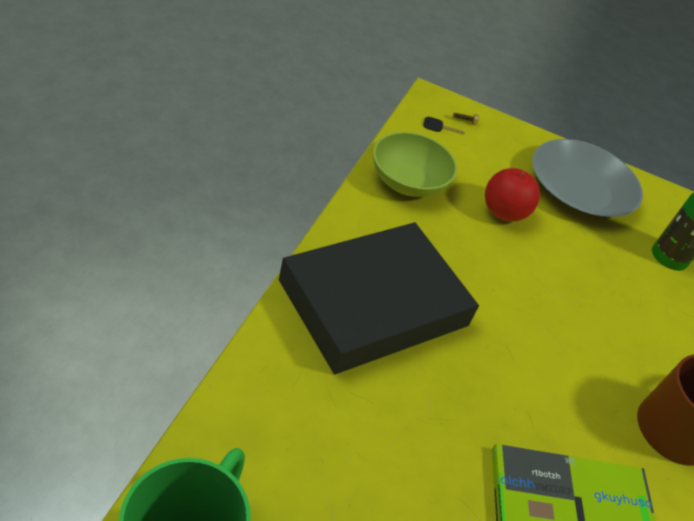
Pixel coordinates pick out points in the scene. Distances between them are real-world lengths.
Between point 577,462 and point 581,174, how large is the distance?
1.499ft

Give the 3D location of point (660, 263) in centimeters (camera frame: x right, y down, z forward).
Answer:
(39.6, 0.4, 91.2)

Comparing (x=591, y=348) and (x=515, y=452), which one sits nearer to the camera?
(x=515, y=452)

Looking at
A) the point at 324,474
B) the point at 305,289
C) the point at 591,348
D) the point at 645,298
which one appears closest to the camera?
the point at 324,474

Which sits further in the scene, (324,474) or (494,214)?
(494,214)

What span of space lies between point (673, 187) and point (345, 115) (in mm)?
1357

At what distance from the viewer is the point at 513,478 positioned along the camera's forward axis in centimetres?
65.5

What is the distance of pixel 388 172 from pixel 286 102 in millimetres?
1388

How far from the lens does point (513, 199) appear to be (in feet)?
2.84

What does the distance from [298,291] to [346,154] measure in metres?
1.44

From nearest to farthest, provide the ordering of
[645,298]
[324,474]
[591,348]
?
[324,474], [591,348], [645,298]

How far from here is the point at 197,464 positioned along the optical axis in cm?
50.6

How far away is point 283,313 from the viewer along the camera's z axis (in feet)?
2.44

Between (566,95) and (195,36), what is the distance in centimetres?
131.4

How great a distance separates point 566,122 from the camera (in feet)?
8.10

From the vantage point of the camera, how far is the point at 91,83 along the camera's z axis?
2.12 meters

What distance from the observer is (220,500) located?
535 mm

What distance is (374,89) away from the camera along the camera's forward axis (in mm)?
2377

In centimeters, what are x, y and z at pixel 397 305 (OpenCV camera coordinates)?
(5.1, 4.5, 73.2)

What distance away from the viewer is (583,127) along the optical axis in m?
2.47

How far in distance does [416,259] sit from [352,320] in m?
0.12

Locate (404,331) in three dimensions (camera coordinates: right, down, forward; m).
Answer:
(0.057, 0.070, 0.712)

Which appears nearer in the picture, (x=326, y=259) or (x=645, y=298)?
(x=326, y=259)
